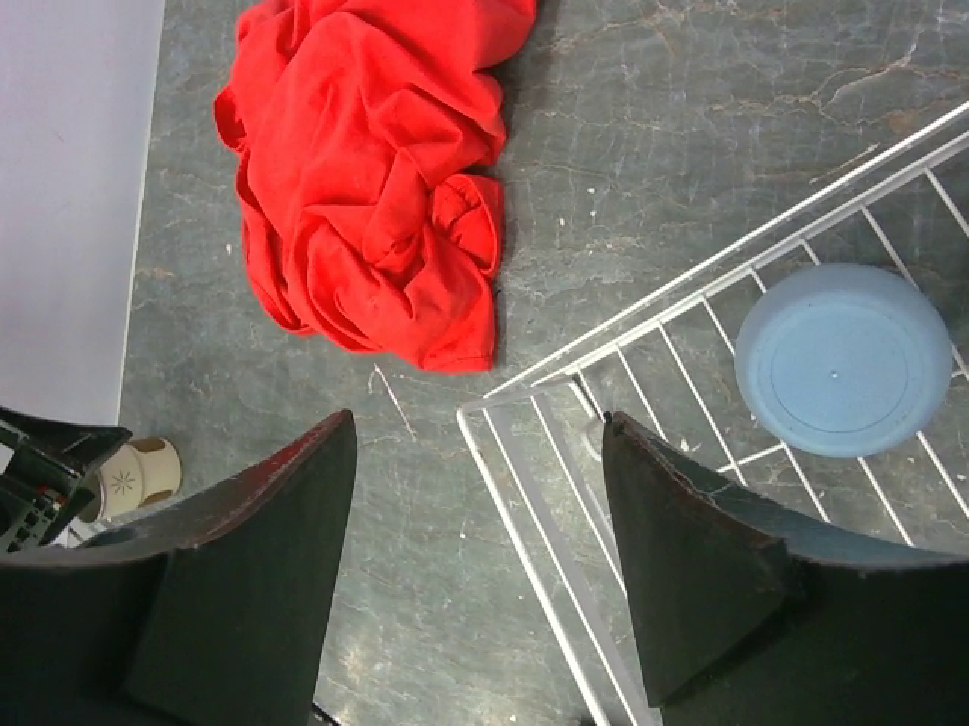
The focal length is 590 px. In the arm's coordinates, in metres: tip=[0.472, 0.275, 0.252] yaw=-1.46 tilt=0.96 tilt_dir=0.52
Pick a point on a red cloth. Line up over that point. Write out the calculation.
Red cloth: pixel (358, 105)
Going straight down, the gripper lands at: (676, 380)
Gap right in the picture ≈ -0.205 m
Gap up in the picture ≈ 0.188 m
Picture right, in the arm's axes = (cos(yaw), sin(yaw)) = (cos(-1.46), sin(-1.46)) = (0.111, -0.994)
Picture up, in the arm's axes = (-sin(yaw), cos(yaw)) = (0.994, 0.111)
Move = gap right * picture right + gap up * picture up = -0.205 * (0.111, -0.994) + 0.188 * (0.994, 0.111) = (0.164, 0.225) m
New position = tip + move = (0.472, 0.275) + (0.164, 0.225) = (0.636, 0.500) m
Length of the move = sqrt(0.164^2 + 0.225^2) = 0.278 m
Lined up to begin with (within 0.02 m)? 0.278 >= 0.02, so no
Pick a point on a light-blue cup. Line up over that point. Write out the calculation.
Light-blue cup: pixel (842, 347)
Going straight down, the gripper lands at: (676, 380)
Gap right in the picture ≈ 0.082 m
Gap up in the picture ≈ 0.020 m
Picture right, in the arm's axes = (cos(yaw), sin(yaw)) = (cos(-1.46), sin(-1.46)) = (0.111, -0.994)
Picture up, in the arm's axes = (-sin(yaw), cos(yaw)) = (0.994, 0.111)
Move = gap right * picture right + gap up * picture up = 0.082 * (0.111, -0.994) + 0.020 * (0.994, 0.111) = (0.029, -0.079) m
New position = tip + move = (0.472, 0.275) + (0.029, -0.079) = (0.501, 0.196) m
Length of the move = sqrt(0.029^2 + (-0.079)^2) = 0.084 m
Lined up to begin with (within 0.02 m)? 0.084 >= 0.02, so no
